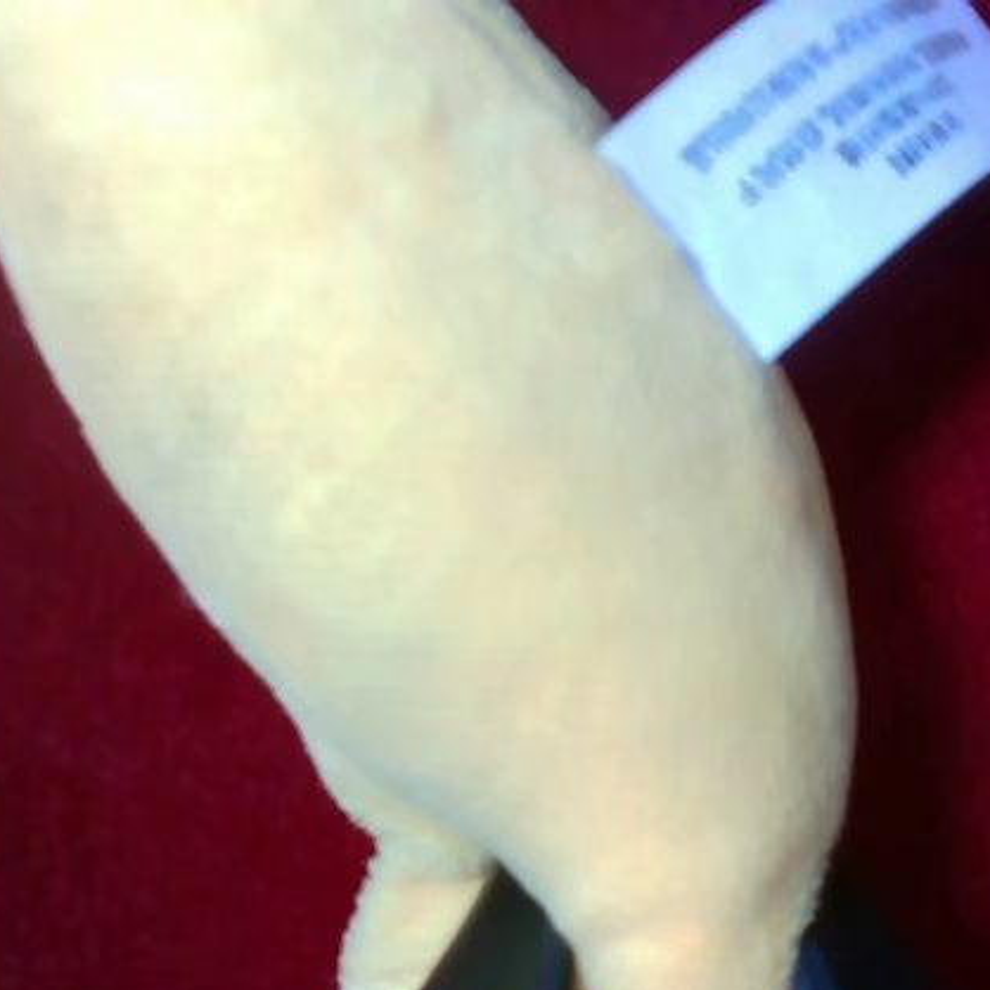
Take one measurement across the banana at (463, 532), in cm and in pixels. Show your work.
Actual size ≈ 4.2 cm
Edges: (210, 615), (804, 421)
Apparent size = √((804 − 210)² + (615 − 421)²) = 625 px
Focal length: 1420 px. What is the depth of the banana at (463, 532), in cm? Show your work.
Distance = focal length × actual size / apparent size = 1420 × 4.2 / 625 = 9.5 cm
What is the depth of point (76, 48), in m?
0.089
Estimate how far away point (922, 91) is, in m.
0.099
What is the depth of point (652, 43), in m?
0.127
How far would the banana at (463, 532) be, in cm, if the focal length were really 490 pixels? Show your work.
Distance = focal length × actual size / apparent size = 490 × 4.2 / 625 = 3.3 cm
